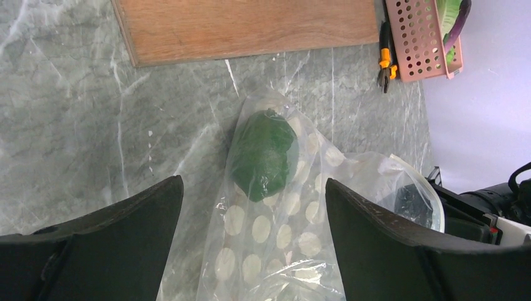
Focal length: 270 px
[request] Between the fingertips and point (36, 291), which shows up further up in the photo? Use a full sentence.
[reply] The fingertips are further up in the photo.
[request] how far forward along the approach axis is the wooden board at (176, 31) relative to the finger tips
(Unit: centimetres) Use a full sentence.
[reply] The along-axis distance from the fingertips to the wooden board at (176, 31) works out to 14.0 centimetres.
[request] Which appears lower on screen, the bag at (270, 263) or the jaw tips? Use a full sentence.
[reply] In the frame, the bag at (270, 263) appears lower than the jaw tips.
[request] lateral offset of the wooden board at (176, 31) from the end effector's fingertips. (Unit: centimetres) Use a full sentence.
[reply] The side offset from the fingertips to the wooden board at (176, 31) works out to 7.0 centimetres left.
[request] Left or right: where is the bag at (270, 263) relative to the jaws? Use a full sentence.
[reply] Measured against the claw, the bag at (270, 263) lies right.
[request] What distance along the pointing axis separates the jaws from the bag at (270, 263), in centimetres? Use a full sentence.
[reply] Moving straight along its axis, the tool tip reaches the level of the bag at (270, 263) after 1.6 centimetres.
